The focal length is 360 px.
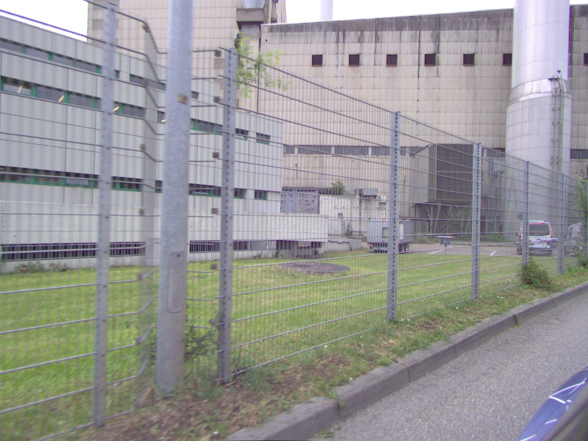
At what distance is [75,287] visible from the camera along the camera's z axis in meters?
9.29

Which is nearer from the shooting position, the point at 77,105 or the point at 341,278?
the point at 77,105

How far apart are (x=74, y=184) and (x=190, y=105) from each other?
19238mm

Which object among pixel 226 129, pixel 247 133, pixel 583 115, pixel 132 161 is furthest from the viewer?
pixel 583 115

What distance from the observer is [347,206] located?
45.7 metres

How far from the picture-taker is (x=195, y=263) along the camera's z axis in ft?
55.5

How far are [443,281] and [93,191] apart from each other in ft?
57.3

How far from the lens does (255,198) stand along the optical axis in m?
26.7

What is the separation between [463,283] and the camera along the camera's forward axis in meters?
8.36

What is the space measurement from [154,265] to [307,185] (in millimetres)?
35426

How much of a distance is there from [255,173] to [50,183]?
508 inches

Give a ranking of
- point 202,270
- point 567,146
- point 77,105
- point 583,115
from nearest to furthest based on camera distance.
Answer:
point 77,105 → point 202,270 → point 567,146 → point 583,115

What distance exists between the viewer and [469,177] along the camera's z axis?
5894 mm

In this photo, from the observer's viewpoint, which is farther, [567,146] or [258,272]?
[567,146]

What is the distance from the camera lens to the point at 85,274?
12.3 m

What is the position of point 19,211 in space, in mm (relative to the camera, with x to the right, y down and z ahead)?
(-1438, -47, 1813)

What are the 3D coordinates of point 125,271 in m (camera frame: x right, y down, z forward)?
(-6.24, 1.81, 13.06)

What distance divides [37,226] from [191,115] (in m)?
13.9

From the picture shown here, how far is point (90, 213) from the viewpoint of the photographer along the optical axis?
2.08m

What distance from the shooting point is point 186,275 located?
10.8 meters

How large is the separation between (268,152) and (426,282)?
1970 cm

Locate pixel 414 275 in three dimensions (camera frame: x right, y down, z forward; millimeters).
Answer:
(3589, 1585, 11279)

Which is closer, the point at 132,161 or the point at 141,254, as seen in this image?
the point at 141,254
